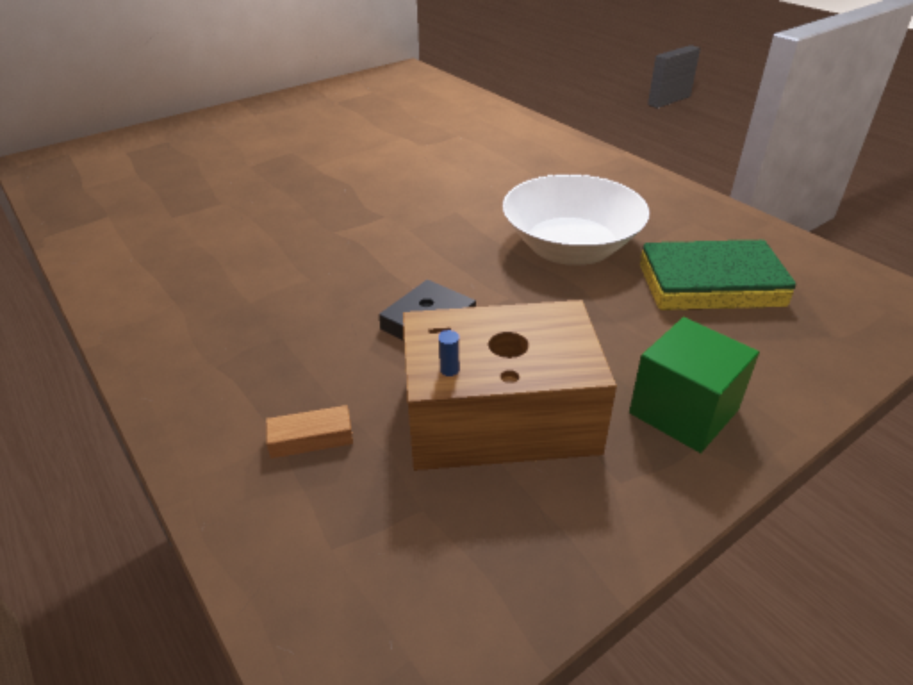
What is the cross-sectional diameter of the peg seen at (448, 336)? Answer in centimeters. 1.3 centimetres.
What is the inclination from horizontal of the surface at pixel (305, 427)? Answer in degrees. 2°.
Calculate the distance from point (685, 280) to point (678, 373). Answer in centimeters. 16.0 centimetres.
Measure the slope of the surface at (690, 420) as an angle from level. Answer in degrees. 90°.
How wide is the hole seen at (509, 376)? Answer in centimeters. 1.2 centimetres.
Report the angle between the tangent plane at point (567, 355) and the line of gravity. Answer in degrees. 90°.
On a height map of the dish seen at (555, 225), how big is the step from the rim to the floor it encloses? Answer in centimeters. 3.5 centimetres.
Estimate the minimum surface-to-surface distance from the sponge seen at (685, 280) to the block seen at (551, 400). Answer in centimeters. 10.8 centimetres.
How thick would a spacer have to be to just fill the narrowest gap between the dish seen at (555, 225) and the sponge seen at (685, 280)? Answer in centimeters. 1.1 centimetres.
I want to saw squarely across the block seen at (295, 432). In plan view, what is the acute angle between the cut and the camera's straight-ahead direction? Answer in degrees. 13°.
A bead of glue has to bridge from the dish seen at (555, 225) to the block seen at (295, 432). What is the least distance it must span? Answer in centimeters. 23.7 centimetres.
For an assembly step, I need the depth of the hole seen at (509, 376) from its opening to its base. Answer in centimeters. 0.6 centimetres.
